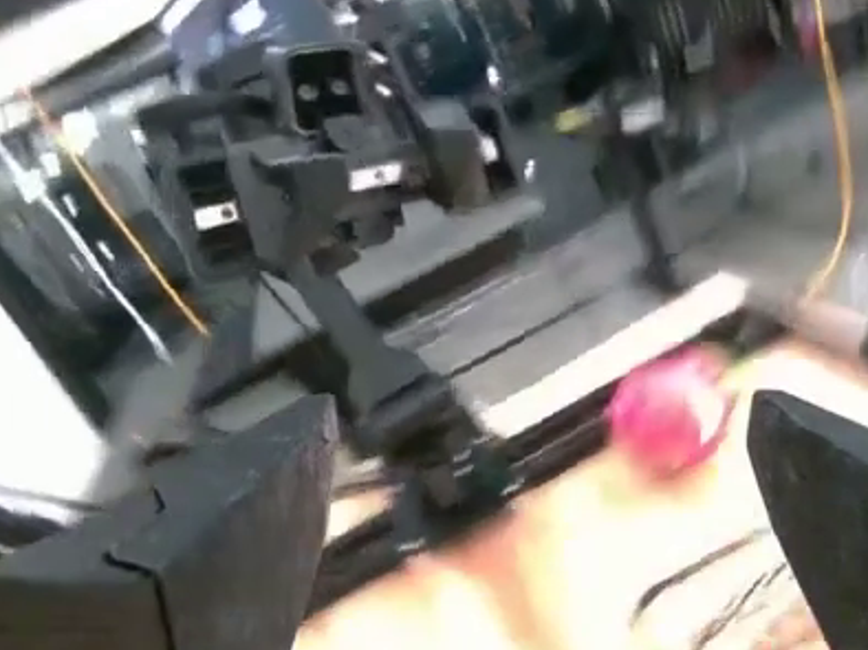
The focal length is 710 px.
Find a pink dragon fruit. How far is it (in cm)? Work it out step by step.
Location: (670, 413)
Edge pixels: (613, 442), (723, 390)
Span in the image = √((723 − 613)² + (442 − 390)²) = 122 px
True span ≈ 10.2 cm
Distance = focal length × true span ÷ span in the image = 710 × 10.2 ÷ 122 = 59.4 cm
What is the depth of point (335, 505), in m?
0.79
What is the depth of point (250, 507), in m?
0.07
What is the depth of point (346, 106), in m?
0.40
